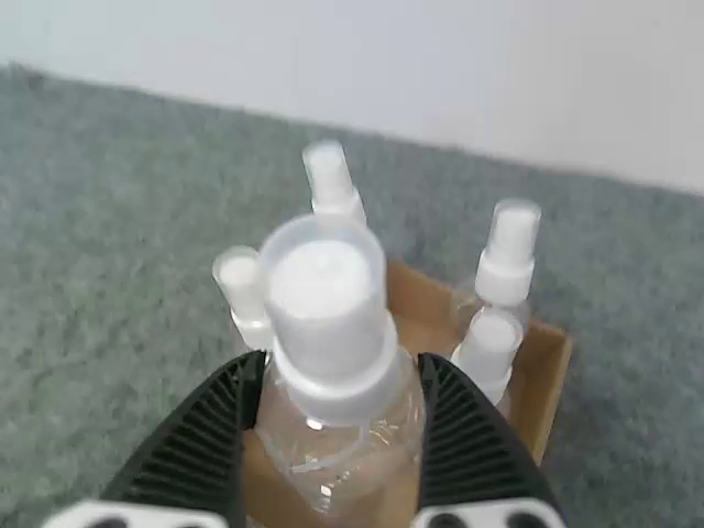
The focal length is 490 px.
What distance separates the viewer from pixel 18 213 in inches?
18.73

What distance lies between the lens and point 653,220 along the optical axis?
0.491 m

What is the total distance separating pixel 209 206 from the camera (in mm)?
490

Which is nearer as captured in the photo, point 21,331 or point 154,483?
point 154,483

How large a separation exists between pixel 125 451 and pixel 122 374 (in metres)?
0.060

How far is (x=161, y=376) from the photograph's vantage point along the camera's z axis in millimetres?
375

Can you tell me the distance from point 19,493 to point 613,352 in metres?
0.440

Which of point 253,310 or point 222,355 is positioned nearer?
point 253,310

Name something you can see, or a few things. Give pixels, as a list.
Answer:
- held bottle (327,298)

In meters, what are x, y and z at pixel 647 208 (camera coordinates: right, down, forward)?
(0.286, -0.057, 0.497)

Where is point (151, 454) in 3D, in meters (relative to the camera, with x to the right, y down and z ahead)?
(-0.037, 0.033, 0.088)

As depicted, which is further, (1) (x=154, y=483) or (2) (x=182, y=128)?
(2) (x=182, y=128)

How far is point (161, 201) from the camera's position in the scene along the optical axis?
1.612 ft

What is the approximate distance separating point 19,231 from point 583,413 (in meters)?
0.510

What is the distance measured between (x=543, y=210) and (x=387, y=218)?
157 mm

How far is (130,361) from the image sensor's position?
0.383m

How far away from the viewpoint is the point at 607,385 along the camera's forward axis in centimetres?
38.2

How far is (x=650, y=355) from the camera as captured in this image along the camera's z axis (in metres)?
0.399
